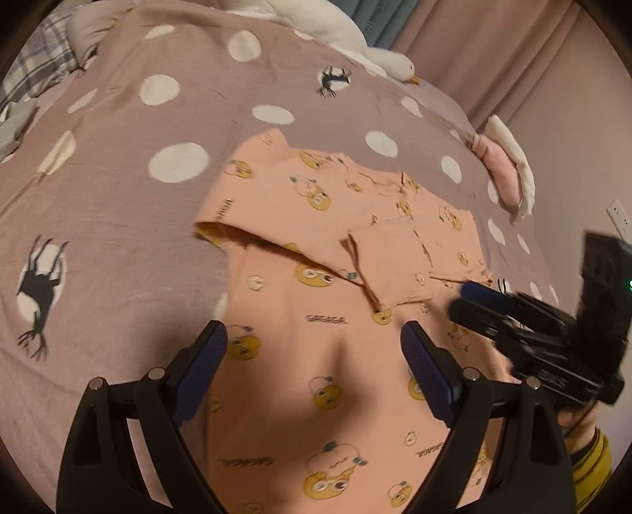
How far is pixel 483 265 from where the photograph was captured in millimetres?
300

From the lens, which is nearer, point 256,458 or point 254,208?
point 256,458

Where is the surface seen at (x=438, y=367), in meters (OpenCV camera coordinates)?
(0.045, 0.040, 0.075)

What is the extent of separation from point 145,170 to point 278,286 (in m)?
0.18

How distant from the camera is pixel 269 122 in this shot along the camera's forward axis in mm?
305

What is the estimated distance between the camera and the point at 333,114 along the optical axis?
373 millimetres

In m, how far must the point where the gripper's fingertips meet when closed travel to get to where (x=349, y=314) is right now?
0.06

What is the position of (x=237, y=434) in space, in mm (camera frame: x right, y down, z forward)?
(-47, 103, 110)

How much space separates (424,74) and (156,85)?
1.24 metres

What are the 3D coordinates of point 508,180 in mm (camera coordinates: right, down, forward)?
(504, -206, 463)

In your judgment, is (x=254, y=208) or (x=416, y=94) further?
(x=416, y=94)

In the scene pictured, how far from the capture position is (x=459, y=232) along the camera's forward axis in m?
0.32

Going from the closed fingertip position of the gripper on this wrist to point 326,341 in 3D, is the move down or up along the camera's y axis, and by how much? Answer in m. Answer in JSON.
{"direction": "down", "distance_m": 0.023}

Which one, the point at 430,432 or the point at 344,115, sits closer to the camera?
the point at 430,432

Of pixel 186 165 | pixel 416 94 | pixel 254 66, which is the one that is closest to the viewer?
pixel 186 165

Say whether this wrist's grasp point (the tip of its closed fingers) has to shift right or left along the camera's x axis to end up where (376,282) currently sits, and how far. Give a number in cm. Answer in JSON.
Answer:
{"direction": "right", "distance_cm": 5.2}

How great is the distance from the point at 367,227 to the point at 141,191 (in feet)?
0.71

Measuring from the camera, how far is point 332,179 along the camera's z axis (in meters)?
0.27

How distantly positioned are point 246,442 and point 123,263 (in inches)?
5.86

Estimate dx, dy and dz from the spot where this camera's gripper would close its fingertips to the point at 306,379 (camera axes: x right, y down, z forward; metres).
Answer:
(-0.006, 0.044, 0.015)

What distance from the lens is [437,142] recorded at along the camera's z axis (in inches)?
17.69

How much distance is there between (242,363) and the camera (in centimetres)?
13.6

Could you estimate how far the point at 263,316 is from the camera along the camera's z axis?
0.16m

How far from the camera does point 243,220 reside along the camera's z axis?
163mm

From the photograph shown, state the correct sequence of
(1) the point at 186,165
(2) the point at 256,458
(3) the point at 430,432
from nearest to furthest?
(2) the point at 256,458 → (3) the point at 430,432 → (1) the point at 186,165

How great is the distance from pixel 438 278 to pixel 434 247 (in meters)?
0.05

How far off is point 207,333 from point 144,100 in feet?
1.17
